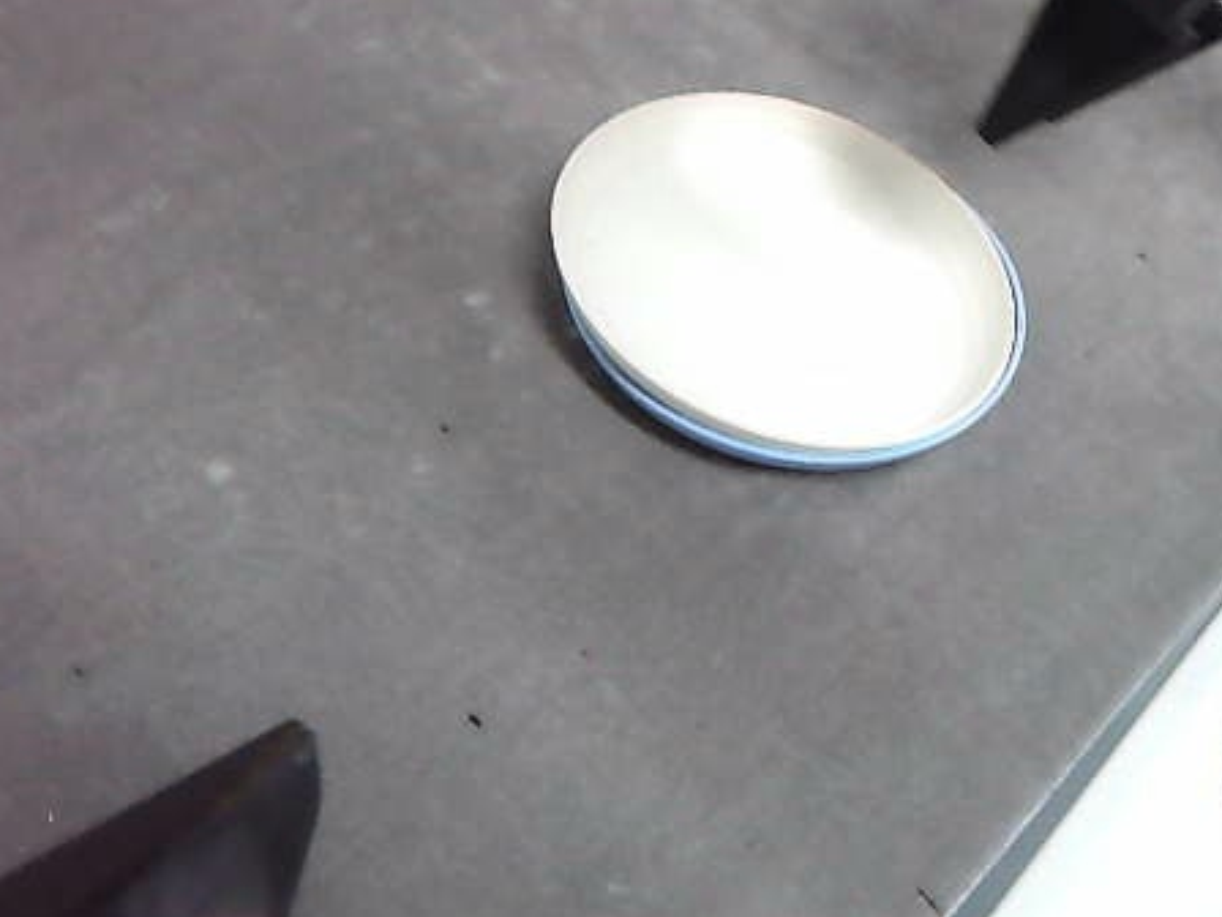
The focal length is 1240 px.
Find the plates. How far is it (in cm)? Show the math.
Location: (789, 274)
Endpoints: (550, 207), (1018, 363)
Size in pixels = √((1018 − 550)² + (363 − 207)²) = 493 px
Physical size ≈ 20.5 cm
Distance = focal length × physical size / size in pixels = 1240 × 20.5 / 493 = 51.6 cm
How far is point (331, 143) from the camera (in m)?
0.56
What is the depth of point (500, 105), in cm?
59.7
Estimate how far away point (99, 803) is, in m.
0.37
